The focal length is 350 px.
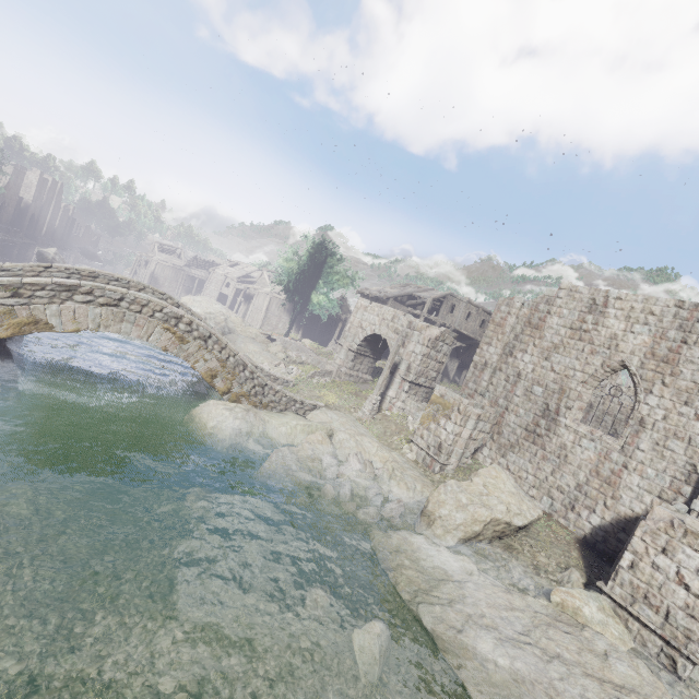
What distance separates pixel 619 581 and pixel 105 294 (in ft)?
61.6

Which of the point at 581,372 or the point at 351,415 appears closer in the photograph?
the point at 581,372

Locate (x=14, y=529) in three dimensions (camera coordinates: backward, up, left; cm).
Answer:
(-785, -404, 752)

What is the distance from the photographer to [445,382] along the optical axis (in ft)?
121

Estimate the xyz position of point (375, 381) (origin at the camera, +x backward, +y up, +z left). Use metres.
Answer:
(-27.80, -2.56, -2.04)

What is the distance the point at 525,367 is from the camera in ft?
55.1

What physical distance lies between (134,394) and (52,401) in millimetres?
3251

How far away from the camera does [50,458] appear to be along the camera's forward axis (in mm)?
10375

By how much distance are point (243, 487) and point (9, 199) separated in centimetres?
7767

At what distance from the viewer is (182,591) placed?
25.8 feet

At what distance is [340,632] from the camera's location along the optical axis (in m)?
7.98

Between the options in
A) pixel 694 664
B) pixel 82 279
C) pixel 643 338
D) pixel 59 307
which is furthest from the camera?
pixel 82 279

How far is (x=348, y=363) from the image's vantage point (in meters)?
25.7

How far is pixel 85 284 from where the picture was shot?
12000mm

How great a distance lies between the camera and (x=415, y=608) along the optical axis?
360 inches

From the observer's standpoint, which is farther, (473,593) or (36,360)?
(36,360)

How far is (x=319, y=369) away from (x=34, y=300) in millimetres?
18357

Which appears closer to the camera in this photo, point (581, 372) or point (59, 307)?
point (59, 307)

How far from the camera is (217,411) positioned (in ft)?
49.8

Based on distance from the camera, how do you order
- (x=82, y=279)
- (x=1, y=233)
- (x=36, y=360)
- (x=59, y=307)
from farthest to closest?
(x=1, y=233) > (x=36, y=360) > (x=82, y=279) > (x=59, y=307)

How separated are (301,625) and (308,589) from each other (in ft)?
2.48

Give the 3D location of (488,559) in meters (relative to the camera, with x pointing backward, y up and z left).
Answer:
(-11.51, -6.92, -4.59)

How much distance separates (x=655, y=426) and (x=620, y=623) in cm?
665
